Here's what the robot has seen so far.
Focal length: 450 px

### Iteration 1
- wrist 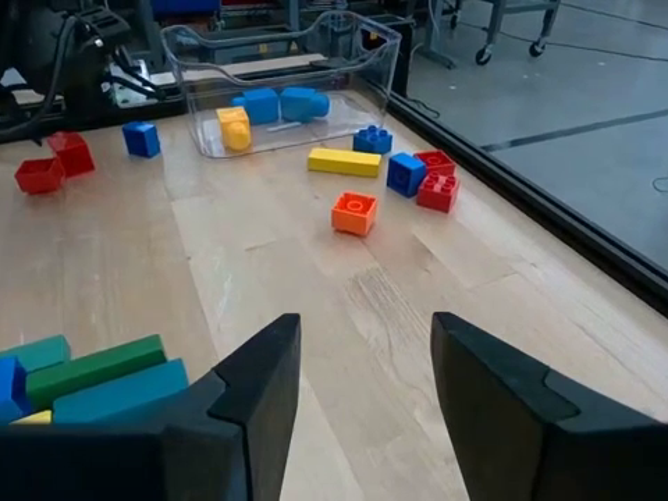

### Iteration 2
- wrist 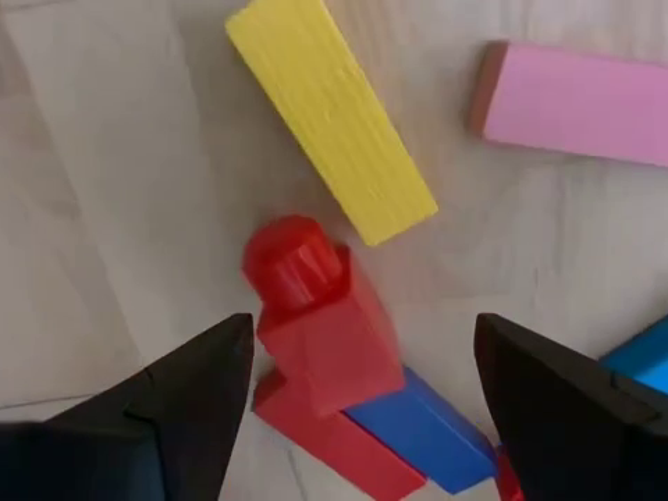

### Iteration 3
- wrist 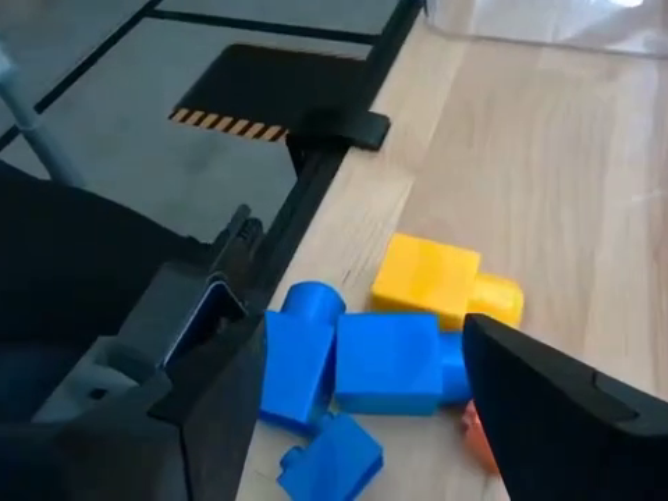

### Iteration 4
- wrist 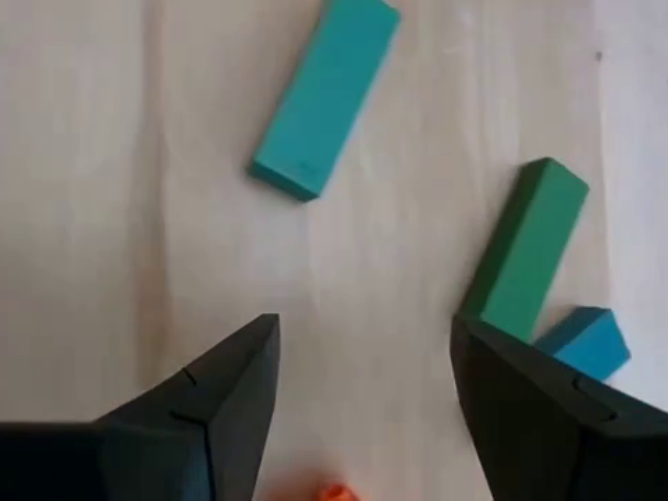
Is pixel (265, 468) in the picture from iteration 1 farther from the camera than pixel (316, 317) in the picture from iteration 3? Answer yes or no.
No.
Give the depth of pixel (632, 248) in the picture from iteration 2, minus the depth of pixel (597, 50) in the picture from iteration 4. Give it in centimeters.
-5.7cm.
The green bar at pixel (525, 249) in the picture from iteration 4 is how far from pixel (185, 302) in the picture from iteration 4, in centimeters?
12.3cm.
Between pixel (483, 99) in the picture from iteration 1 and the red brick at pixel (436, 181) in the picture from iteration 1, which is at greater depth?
Pixel (483, 99) in the picture from iteration 1.
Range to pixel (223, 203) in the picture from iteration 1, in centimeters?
42.9cm.
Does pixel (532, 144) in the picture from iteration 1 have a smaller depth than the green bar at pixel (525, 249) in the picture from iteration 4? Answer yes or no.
No.
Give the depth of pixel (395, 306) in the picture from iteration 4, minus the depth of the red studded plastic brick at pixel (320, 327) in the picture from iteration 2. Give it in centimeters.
3.8cm.
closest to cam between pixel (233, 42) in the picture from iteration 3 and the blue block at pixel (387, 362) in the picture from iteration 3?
The blue block at pixel (387, 362) in the picture from iteration 3.
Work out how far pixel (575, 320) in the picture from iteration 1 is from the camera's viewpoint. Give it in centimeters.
32.0cm.
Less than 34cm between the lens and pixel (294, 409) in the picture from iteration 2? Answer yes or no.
Yes.
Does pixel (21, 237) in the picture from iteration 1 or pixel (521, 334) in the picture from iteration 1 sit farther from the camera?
Pixel (21, 237) in the picture from iteration 1.
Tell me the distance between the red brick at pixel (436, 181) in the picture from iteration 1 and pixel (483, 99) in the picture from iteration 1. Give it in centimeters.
287.7cm.
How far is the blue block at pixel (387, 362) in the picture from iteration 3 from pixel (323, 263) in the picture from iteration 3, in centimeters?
7.2cm.
